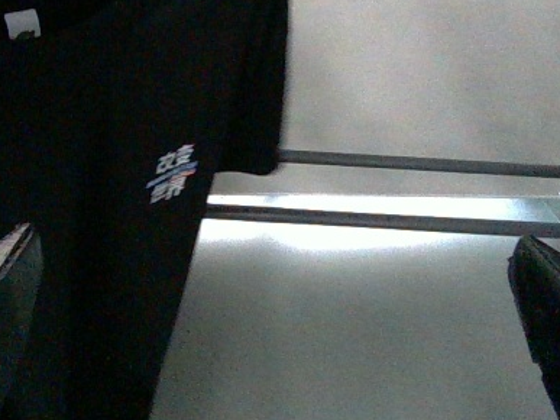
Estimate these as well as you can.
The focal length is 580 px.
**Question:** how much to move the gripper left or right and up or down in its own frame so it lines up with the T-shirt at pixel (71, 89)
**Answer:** 8.7 cm to the left and 6.1 cm down

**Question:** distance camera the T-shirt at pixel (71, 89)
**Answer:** 30.4 cm

